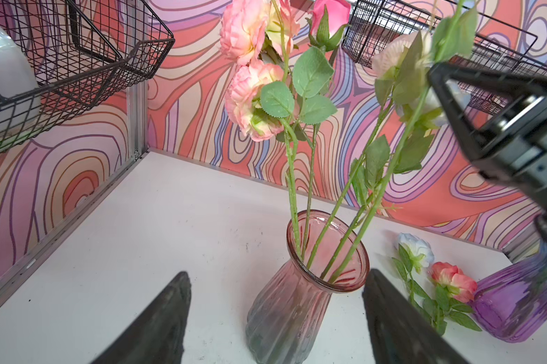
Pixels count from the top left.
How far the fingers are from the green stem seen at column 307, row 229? 208 millimetres
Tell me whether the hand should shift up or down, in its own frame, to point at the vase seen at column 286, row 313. down
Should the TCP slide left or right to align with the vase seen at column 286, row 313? right
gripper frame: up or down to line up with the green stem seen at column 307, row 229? down
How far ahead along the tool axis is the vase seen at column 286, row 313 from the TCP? 113 millimetres
